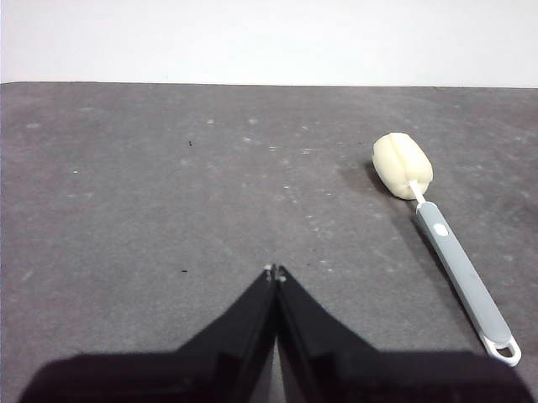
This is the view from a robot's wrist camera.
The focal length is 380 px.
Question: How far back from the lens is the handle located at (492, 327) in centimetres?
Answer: 26.0 centimetres

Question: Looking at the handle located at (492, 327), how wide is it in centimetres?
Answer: 1.9 centimetres

